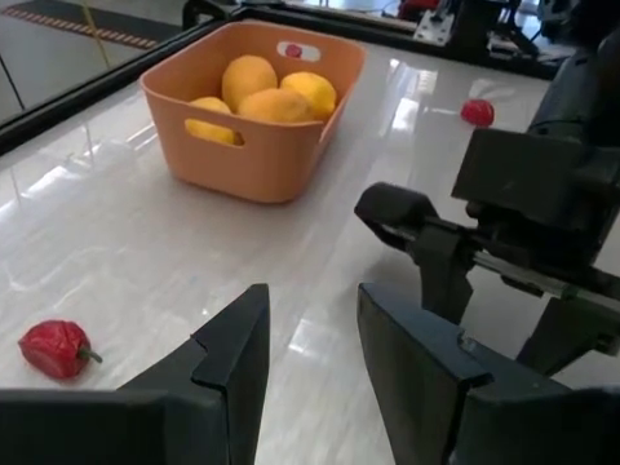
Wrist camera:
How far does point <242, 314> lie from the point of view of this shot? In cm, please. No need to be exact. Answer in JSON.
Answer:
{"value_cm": 8}
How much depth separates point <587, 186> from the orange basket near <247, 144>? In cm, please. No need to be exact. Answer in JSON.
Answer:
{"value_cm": 12}
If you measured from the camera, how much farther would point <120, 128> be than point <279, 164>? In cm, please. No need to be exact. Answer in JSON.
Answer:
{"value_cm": 10}
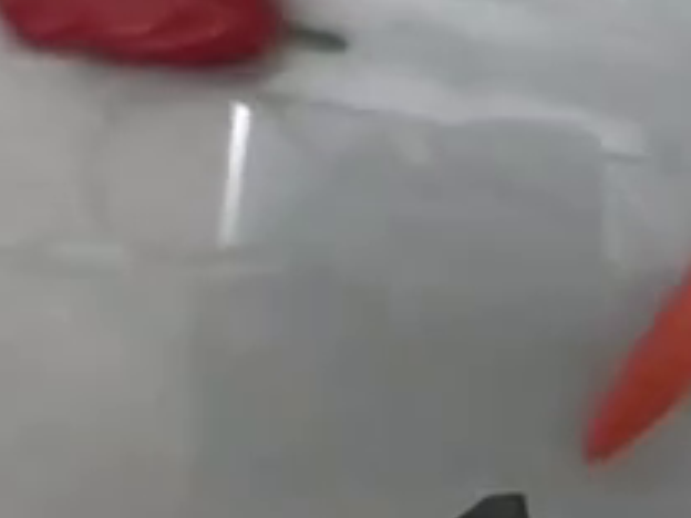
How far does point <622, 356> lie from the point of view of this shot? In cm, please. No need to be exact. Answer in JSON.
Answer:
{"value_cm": 16}
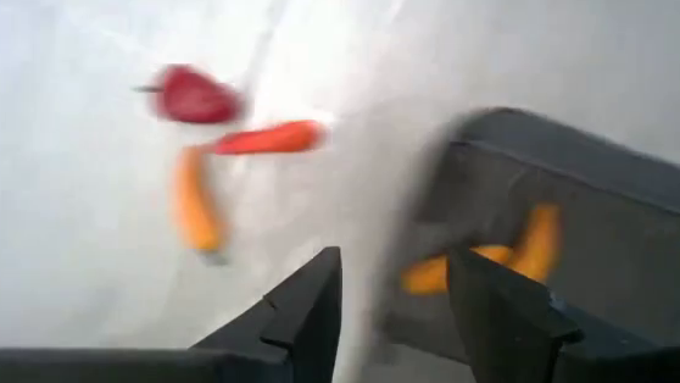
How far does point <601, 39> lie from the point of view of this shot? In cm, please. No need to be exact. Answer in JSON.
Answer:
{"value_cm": 20}
